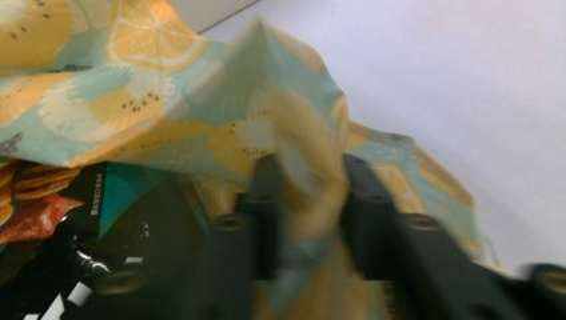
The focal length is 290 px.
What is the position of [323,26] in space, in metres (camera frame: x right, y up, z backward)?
(0.034, 0.111, -0.239)

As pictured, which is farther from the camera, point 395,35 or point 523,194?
point 395,35

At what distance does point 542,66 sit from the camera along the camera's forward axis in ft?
0.614

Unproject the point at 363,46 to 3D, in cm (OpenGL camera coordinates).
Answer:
(6.2, 8.7, -22.1)

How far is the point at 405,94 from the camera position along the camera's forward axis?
0.636 ft

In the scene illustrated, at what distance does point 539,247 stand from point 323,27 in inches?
7.96

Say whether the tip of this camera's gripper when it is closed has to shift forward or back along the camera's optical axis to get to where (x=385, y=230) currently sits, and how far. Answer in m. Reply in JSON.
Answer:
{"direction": "back", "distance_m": 0.040}

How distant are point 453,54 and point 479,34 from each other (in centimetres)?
2.8

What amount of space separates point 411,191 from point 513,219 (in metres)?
0.050

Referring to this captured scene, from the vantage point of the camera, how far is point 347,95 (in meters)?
0.201

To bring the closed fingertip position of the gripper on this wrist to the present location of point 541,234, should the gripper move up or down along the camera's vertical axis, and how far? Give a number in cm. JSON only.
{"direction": "down", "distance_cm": 3.0}

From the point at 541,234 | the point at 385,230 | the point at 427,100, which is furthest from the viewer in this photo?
the point at 427,100

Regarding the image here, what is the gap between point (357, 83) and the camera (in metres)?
0.205

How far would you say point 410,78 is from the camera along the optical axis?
0.200 m

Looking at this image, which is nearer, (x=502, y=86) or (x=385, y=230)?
(x=385, y=230)

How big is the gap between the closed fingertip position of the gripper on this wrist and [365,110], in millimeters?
101

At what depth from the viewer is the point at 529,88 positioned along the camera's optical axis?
0.181 metres

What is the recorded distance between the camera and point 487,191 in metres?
0.156

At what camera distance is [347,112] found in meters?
0.192

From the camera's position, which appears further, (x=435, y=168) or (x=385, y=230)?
(x=435, y=168)

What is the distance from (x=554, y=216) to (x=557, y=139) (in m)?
0.048

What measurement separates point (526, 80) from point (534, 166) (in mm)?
62

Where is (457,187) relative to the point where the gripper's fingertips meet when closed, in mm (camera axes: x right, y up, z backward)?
(87, -9, -46)

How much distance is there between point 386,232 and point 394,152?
0.363 feet

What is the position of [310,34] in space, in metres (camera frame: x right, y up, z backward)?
(0.023, 0.103, -0.236)

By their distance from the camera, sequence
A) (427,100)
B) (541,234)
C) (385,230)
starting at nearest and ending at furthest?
(385,230) < (541,234) < (427,100)

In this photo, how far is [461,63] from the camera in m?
0.198
